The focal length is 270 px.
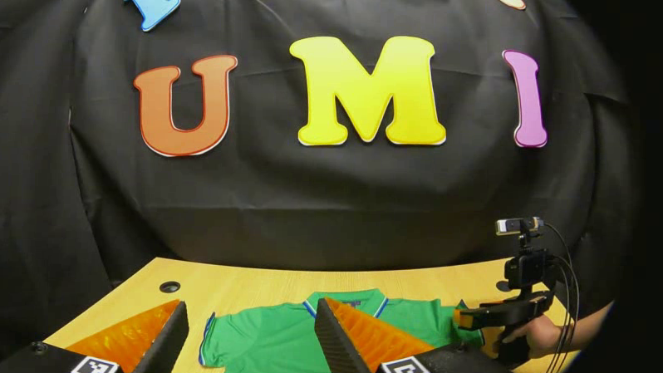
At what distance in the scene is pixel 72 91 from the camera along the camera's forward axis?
0.46 metres

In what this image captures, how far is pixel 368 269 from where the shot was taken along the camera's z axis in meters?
0.65

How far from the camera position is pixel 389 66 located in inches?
21.32

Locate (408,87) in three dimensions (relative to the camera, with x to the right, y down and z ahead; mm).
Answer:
(186, -248, 549)

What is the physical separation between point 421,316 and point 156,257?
0.71m

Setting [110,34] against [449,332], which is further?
[110,34]

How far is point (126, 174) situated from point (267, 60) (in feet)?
1.67

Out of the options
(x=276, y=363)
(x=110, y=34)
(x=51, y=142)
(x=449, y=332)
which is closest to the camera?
(x=276, y=363)

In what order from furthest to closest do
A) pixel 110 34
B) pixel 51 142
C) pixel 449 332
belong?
pixel 110 34 → pixel 51 142 → pixel 449 332

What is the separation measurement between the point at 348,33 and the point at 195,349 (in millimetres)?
782

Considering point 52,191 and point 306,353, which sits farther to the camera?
point 52,191

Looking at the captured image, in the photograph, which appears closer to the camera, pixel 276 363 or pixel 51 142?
pixel 276 363

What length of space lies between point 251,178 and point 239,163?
0.159 ft

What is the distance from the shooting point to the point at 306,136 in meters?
0.57

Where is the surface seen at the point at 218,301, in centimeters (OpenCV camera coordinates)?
(-21.9, 27.1, 46.3)

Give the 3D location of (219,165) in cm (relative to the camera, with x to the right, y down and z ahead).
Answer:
(-26.0, -5.8, 58.3)

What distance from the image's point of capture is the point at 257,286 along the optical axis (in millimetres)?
539

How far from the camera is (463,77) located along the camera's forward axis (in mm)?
542

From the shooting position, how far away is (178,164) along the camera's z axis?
0.58 m

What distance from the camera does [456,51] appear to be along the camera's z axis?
530 millimetres

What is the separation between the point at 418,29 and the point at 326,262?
697 millimetres

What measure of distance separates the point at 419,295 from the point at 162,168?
0.71 metres

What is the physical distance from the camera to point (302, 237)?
61.9 centimetres
